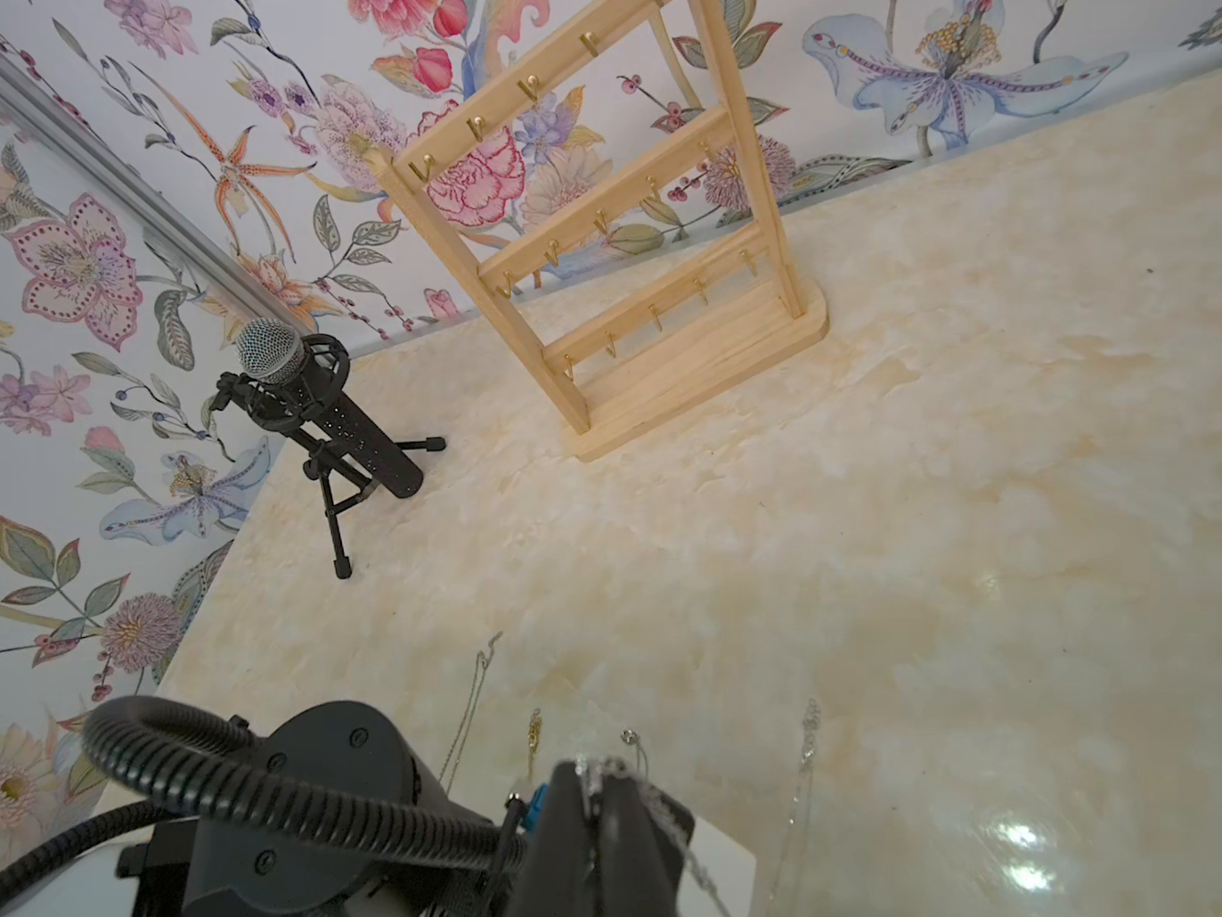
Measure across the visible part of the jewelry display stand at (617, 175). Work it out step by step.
Real size ≈ 27.1 cm
Opposite edges: (530, 50), (755, 372)
Size in pixels = sqrt((755 - 530)^2 + (372 - 50)^2) = 393 px
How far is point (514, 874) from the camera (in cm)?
18.5
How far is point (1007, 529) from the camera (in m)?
0.344
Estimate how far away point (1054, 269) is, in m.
0.412
